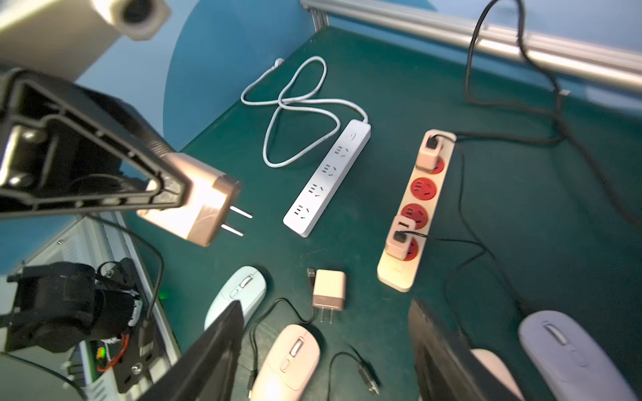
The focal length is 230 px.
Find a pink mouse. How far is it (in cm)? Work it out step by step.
Pixel: (291, 362)
Opposite edges: (266, 358), (308, 380)
Span in pixels = sqrt((308 - 266)^2 + (380 - 358)^2) = 47 px
Actual span ≈ 5.8 cm
Depth = focal length * actual span / span in pixels = 230 * 5.8 / 47 = 28.4 cm
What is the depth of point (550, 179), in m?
0.347
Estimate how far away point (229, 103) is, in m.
0.631
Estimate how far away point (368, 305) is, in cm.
31.7
